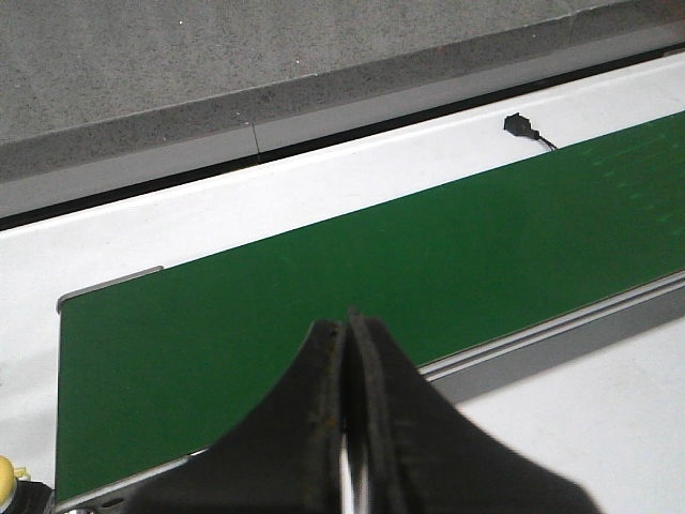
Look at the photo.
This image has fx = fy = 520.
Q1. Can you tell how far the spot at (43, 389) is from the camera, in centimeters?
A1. 41.9cm

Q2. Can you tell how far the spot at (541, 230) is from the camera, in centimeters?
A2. 39.9cm

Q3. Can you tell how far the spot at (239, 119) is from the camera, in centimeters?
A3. 54.1cm

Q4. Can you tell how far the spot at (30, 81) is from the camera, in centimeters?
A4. 55.6cm

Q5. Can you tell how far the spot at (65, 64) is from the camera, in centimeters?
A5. 56.6cm

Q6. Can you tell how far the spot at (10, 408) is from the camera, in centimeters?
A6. 40.9cm

